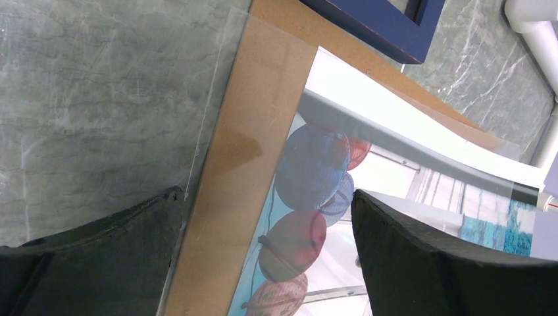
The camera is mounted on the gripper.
What is the projected distance from the fingertips to the hardboard @ x=274, y=56 along the approach direction? Tell me briefly.
Around 2.6 inches to go.
What is the projected distance from the fingertips to the marble @ x=113, y=64 along the approach direction? Tell me briefly.
Around 1.0 inches to go.
Tell me if the tool tip is pointed at the marble @ x=113, y=64 with no more than 1.8 inches of miss. Reply YES or NO.
NO.
